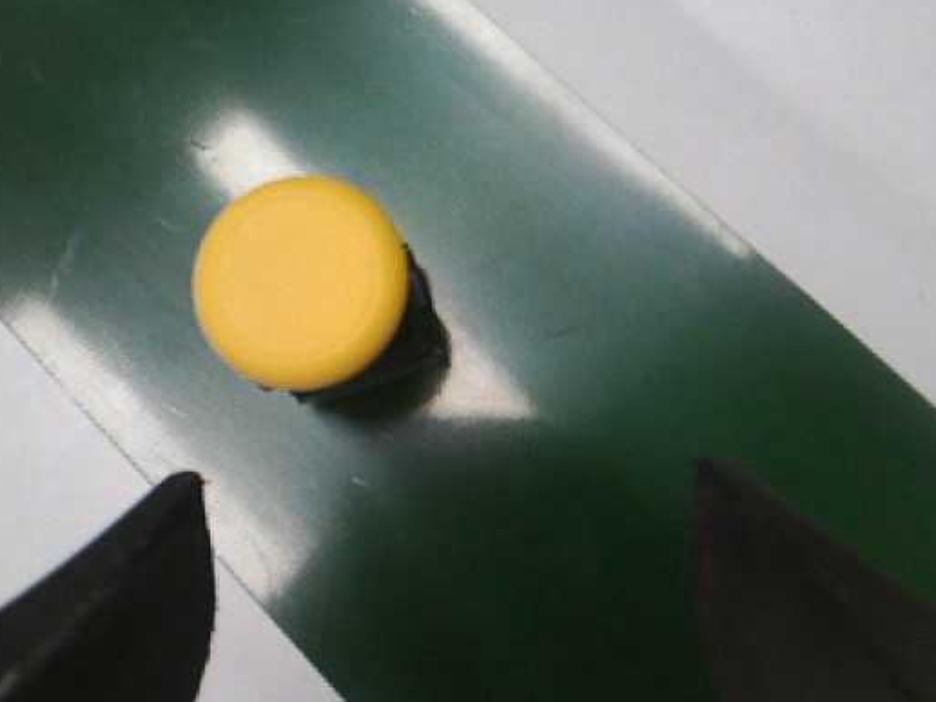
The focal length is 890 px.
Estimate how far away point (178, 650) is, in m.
0.100
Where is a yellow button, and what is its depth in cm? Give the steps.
Location: (300, 271)
Endpoints: (195, 284), (407, 284)
Apparent size = 407 - 195 = 212 px
Actual size ≈ 3.6 cm
Depth = focal length * actual size / apparent size = 890 * 3.6 / 212 = 15.1 cm
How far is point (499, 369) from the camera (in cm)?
22.6
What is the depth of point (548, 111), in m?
0.237
